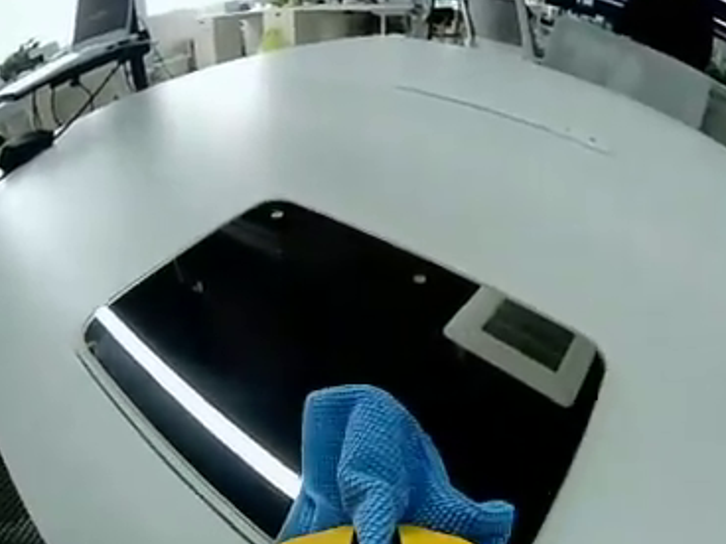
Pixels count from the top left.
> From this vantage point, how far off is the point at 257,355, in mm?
174 millimetres
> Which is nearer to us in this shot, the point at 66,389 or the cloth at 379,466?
The cloth at 379,466
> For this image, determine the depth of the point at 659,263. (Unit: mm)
252 millimetres
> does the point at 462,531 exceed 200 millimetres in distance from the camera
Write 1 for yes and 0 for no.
0
